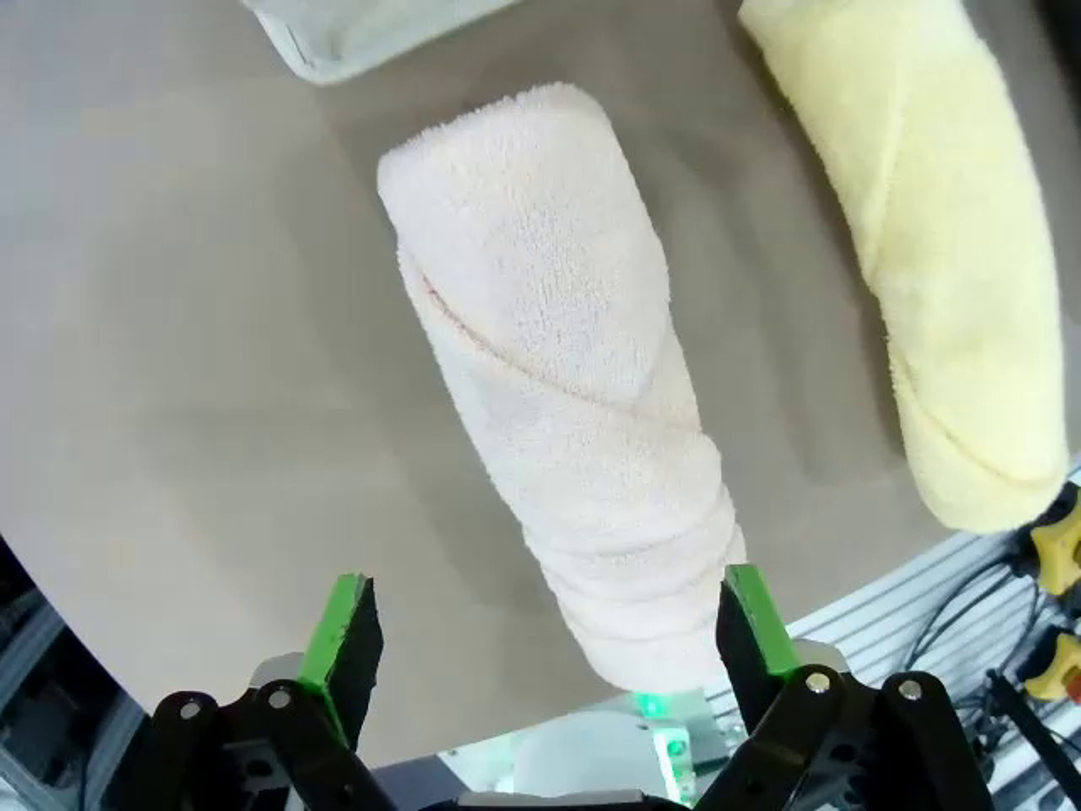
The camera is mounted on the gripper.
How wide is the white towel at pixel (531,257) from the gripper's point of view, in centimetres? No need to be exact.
approximately 7 cm
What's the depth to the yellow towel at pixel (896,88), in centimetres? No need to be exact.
approximately 14 cm
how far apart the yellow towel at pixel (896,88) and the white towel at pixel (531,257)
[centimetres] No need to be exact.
approximately 12 cm
